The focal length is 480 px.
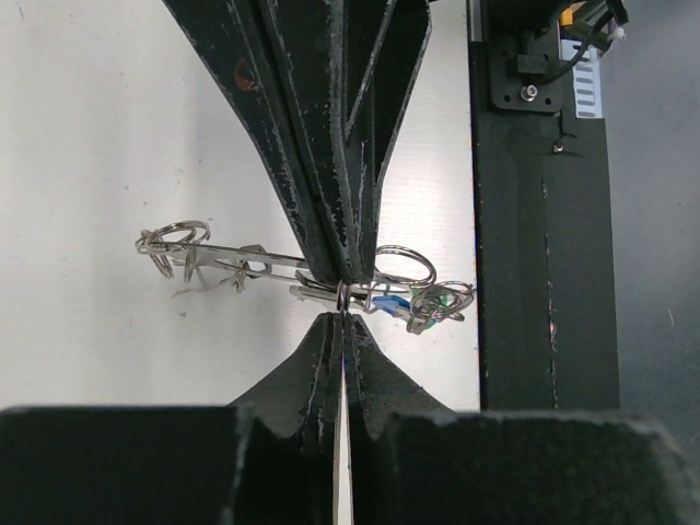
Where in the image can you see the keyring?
(240, 257)

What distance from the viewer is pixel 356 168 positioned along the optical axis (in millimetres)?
117

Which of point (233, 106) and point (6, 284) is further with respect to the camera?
point (6, 284)

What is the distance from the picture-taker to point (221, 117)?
0.36 meters

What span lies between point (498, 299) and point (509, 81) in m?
0.19

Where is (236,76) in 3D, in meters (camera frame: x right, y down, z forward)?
(-0.024, -0.039, 0.100)

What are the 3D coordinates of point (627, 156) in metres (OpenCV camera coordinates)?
(0.255, -0.097, 0.436)

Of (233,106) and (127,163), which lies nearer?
(233,106)

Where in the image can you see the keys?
[426,304]

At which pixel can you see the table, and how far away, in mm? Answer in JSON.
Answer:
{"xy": [21, 131], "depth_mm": 332}

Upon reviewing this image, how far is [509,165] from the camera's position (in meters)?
0.41

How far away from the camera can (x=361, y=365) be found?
0.323ft

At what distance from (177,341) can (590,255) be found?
1.154 feet

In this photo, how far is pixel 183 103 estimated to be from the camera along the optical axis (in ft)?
1.17

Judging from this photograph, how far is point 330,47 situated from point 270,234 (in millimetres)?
277

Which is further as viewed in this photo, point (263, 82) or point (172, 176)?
point (172, 176)

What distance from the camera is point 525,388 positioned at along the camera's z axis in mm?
397

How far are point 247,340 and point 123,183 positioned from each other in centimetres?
14.6

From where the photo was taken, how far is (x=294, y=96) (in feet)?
0.32

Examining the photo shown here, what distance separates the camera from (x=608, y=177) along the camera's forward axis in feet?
1.41
